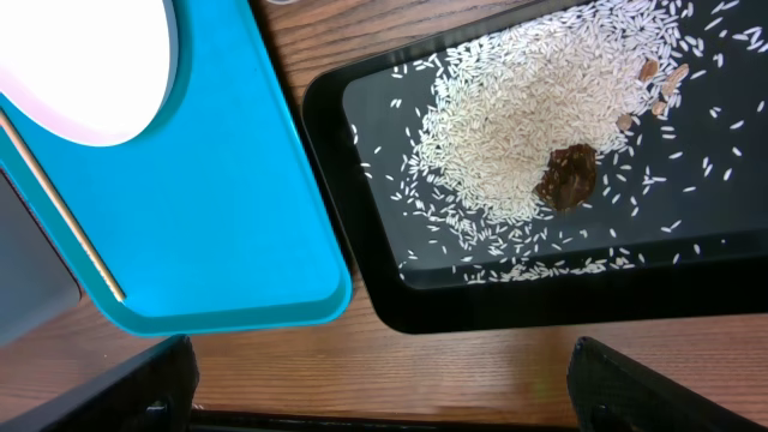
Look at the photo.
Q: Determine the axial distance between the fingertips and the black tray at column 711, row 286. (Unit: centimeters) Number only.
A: 12.5
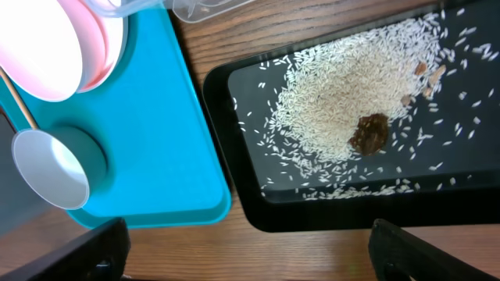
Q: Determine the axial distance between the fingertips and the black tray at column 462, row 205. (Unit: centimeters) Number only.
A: 12.0
